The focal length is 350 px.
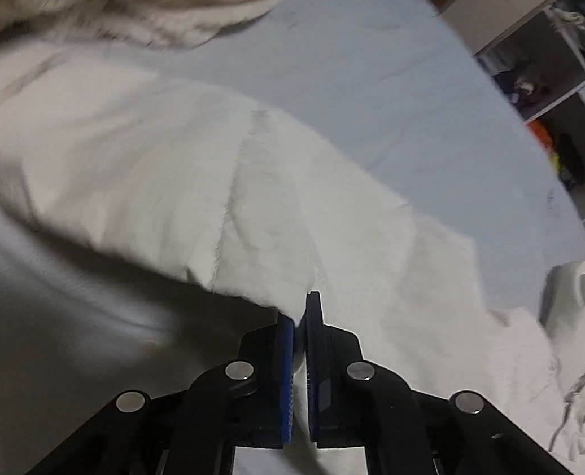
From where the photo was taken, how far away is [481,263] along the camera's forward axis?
375mm

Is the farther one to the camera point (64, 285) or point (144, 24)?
point (144, 24)

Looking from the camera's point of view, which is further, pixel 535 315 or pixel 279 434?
pixel 535 315

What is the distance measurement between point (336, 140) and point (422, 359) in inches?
8.33

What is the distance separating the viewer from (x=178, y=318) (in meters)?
0.178

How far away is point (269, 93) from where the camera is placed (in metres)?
0.301

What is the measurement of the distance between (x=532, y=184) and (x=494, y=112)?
0.177 metres

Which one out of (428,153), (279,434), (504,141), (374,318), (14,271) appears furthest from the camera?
(504,141)

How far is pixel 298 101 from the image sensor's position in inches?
12.48

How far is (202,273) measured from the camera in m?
0.129

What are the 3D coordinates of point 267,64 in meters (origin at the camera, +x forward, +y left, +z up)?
(0.318, 0.025, 0.173)

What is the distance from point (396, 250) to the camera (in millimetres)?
223

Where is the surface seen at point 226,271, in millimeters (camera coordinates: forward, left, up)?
(130, 25, -13)

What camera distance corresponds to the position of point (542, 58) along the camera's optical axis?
125.0 centimetres

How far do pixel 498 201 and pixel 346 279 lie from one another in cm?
39.3

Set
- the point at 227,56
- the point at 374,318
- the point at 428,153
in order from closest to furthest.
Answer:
1. the point at 374,318
2. the point at 227,56
3. the point at 428,153

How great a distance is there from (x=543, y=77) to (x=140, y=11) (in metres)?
1.858

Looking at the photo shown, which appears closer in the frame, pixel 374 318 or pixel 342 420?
pixel 342 420

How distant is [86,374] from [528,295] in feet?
1.715

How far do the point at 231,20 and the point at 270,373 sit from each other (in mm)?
322

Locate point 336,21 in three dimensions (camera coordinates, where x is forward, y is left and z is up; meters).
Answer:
(0.433, -0.062, 0.312)

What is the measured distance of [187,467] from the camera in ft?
0.167

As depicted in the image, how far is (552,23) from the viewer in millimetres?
944
